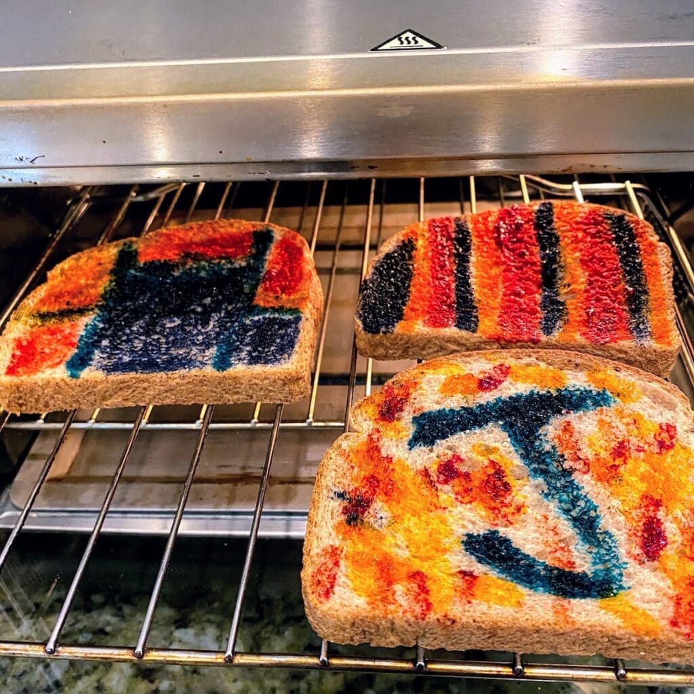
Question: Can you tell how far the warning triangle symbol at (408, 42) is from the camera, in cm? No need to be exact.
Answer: 31 cm.

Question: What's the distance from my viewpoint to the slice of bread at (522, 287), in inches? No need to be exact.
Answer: I'd estimate 15 in.

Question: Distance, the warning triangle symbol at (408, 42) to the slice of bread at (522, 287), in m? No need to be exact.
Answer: Around 0.11 m, point to point.

